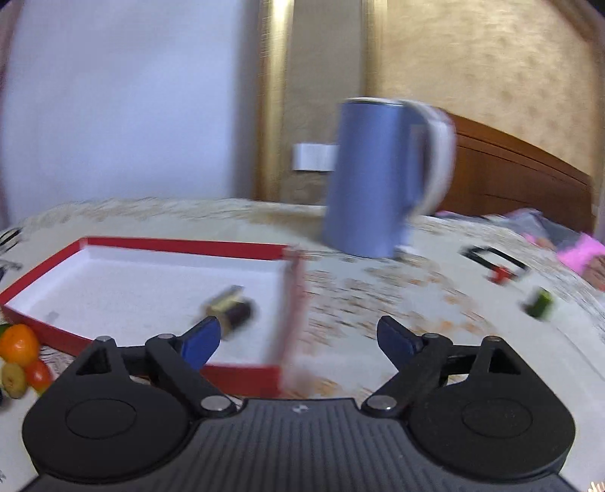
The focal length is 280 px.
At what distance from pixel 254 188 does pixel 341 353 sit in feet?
2.515

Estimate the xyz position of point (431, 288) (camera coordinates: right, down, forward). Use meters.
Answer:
(0.164, 0.044, 0.320)

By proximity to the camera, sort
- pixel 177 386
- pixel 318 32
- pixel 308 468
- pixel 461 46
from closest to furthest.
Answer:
pixel 308 468 → pixel 177 386 → pixel 318 32 → pixel 461 46

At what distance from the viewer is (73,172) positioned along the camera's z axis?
0.808m

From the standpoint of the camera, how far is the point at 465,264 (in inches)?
15.48

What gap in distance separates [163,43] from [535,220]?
1.710 meters

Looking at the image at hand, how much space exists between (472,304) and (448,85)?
1.057 meters

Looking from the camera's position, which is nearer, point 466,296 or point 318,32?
point 466,296

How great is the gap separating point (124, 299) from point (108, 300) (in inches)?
0.81

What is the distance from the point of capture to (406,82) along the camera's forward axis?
0.877 metres

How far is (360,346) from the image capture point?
22.6cm

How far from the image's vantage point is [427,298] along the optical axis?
0.972ft

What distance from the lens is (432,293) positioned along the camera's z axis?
0.308m

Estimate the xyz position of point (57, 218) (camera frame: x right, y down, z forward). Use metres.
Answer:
(-0.597, -0.083, 0.508)

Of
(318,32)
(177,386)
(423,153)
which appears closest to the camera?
(177,386)

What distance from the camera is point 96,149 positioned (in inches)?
31.73

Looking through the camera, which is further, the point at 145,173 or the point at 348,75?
the point at 145,173

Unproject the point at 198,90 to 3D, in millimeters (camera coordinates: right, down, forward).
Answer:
(-342, -554, 814)

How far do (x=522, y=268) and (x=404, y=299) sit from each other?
0.285 m

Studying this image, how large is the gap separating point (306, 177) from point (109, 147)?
2.418 feet

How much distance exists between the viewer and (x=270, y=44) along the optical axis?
70.8cm

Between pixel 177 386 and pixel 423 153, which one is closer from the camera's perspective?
pixel 177 386

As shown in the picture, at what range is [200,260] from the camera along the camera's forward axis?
32.8cm
